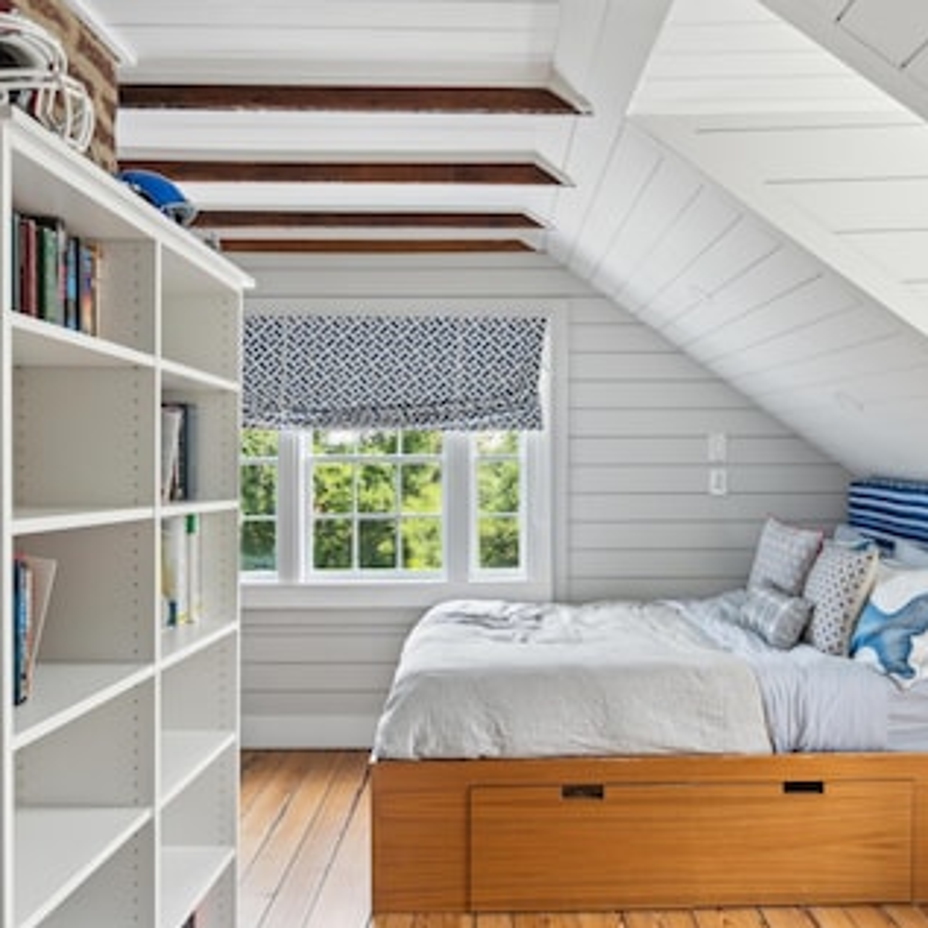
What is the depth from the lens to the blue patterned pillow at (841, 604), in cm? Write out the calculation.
Opposite edges: (854, 543), (815, 649)
Actual size across the view ~ 37.0 cm
Size in pixels = sqrt((854 - 815)**2 + (649 - 543)**2) = 113 px
Focal length ~ 1180 px
Depth = focal length * actual size / size in pixels = 1180 * 37.0 / 113 = 386.4 cm
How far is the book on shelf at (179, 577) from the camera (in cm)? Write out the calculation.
Opposite edges: (181, 515), (181, 626)
Actual size across the view ~ 25.5 cm
Size in pixels = 626 - 515 = 111 px
Depth = focal length * actual size / size in pixels = 1180 * 25.5 / 111 = 271.1 cm
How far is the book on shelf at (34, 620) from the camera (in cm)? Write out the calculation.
Opposite edges: (29, 555), (25, 704)
Actual size across the view ~ 25.2 cm
Size in pixels = sqrt((29 - 25)**2 + (704 - 555)**2) = 149 px
Depth = focal length * actual size / size in pixels = 1180 * 25.2 / 149 = 199.6 cm
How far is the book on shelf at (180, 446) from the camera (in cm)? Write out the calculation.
Opposite edges: (178, 402), (178, 502)
Actual size across the view ~ 23.1 cm
Size in pixels = 502 - 402 = 100 px
Depth = focal length * actual size / size in pixels = 1180 * 23.1 / 100 = 272.6 cm
